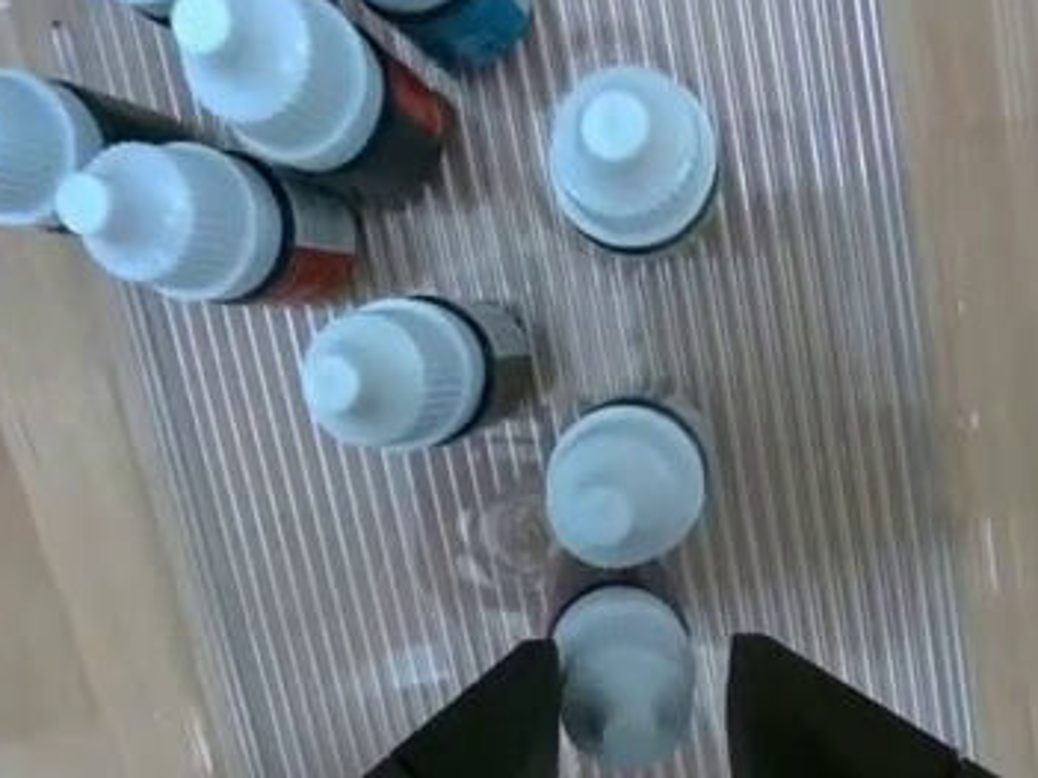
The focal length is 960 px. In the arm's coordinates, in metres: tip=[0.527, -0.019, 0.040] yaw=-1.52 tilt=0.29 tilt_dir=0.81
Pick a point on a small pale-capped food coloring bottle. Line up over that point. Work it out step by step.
Small pale-capped food coloring bottle: at (625, 664)
Going straight down, the gripper lands at: (652, 683)
Error right in the image ~ -0.002 m
Error up in the image ~ 0.005 m
Image right, in the arm's axes = (cos(yaw), sin(yaw)) = (cos(-1.52), sin(-1.52)) = (0.051, -0.999)
Image up, in the arm's axes = (-sin(yaw), cos(yaw)) = (0.999, 0.051)
Move = error right * image right + error up * image up = -0.002 * (0.051, -0.999) + 0.005 * (0.999, 0.051) = (0.005, 0.002) m
Target = tip + move = (0.527, -0.019) + (0.005, 0.002) = (0.532, -0.017) m
Distance to move = sqrt(0.005**2 + 0.002**2) = 0.005 m
Already lined up (within 0.02 m)? 0.005 < 0.02, so yes
